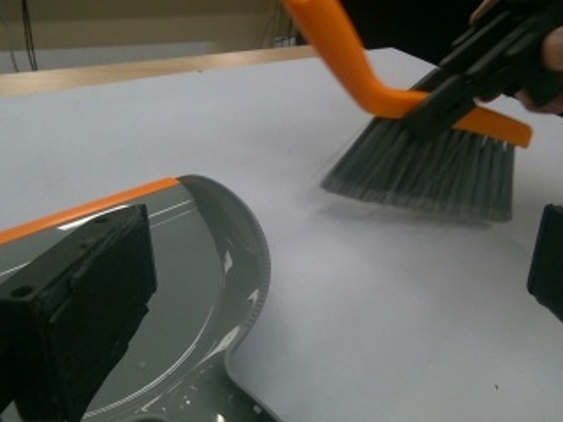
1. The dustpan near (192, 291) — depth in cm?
20.0 cm.
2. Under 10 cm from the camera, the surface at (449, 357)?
No.
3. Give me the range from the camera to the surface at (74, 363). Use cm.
6.5 cm.
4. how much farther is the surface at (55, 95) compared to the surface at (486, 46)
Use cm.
12.0 cm.
